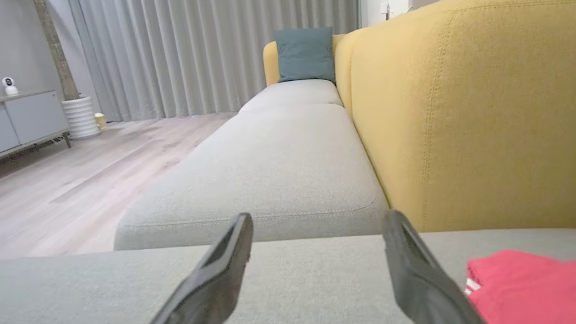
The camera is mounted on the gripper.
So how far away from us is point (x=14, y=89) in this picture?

2.8m

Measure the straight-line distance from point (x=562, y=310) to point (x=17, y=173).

3.0m

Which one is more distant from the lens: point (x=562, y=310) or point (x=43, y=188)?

point (x=43, y=188)

